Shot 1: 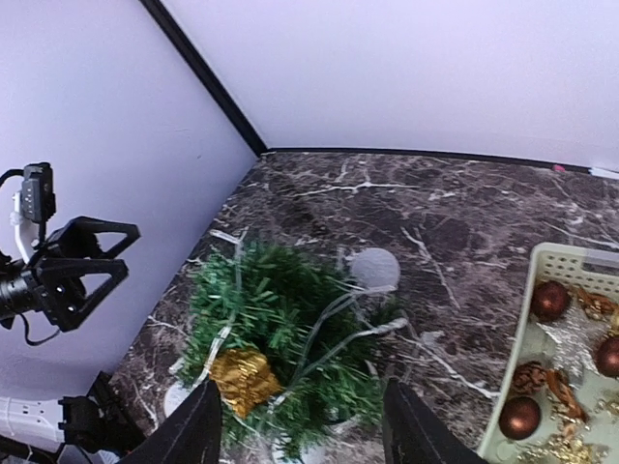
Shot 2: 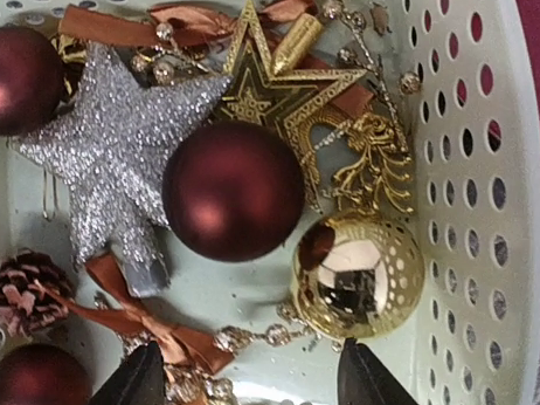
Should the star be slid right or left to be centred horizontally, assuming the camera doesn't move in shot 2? right
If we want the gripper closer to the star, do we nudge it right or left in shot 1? right
